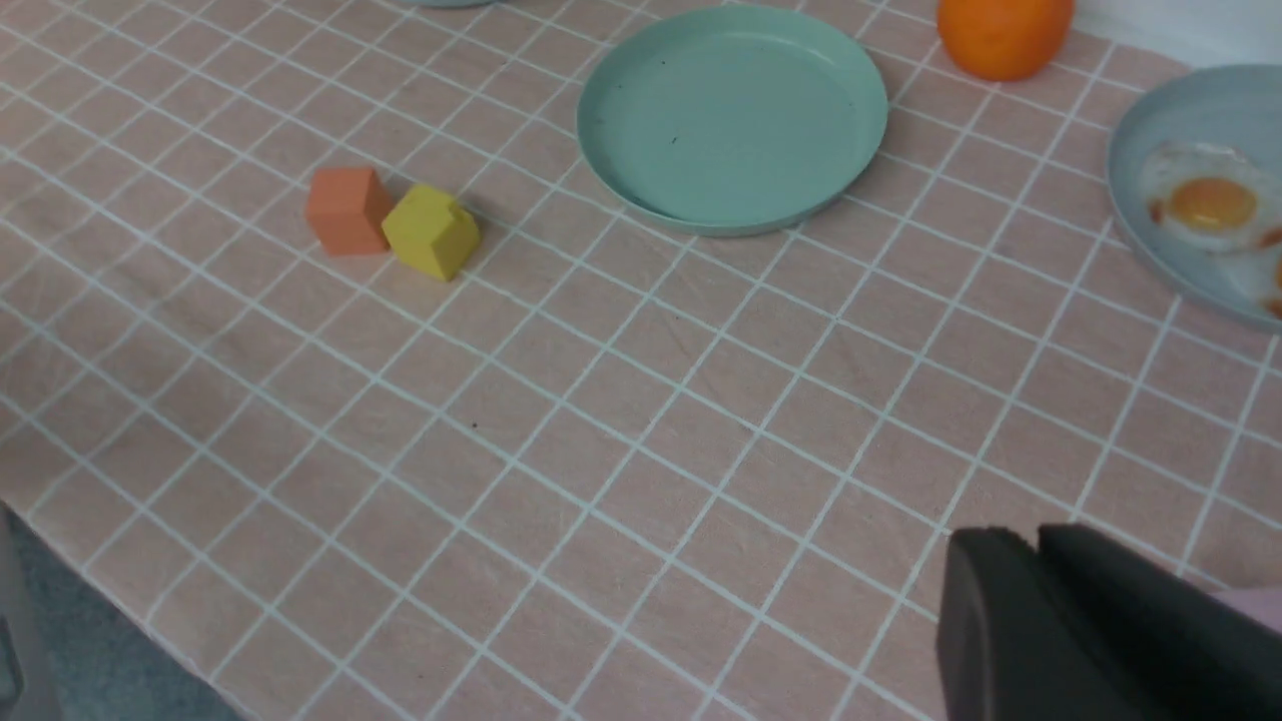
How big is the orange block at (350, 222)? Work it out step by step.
Real size ~ 5.0 cm
Opposite edges: (350, 167), (350, 254)
Size in the image = 254 - 167 = 87 px
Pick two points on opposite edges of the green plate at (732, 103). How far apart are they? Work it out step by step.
Real size ~ 18.8 cm
Opposite edges: (585, 157), (883, 83)
Size in the image = sqrt((883 - 585)**2 + (157 - 83)**2) = 307 px
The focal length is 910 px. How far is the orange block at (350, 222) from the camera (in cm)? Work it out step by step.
Depth = focal length * real size / size in the image = 910 * 5.0 / 87 = 52.3 cm
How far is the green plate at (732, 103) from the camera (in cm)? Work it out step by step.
Depth = focal length * real size / size in the image = 910 * 18.8 / 307 = 55.7 cm
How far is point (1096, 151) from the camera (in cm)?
53.9
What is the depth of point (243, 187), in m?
0.587
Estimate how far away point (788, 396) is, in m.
0.469
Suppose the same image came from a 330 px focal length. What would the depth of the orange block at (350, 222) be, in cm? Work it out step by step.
Depth = focal length * real size / size in the image = 330 * 5.0 / 87 = 19.0 cm
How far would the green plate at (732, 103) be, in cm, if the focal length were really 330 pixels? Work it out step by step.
Depth = focal length * real size / size in the image = 330 * 18.8 / 307 = 20.2 cm
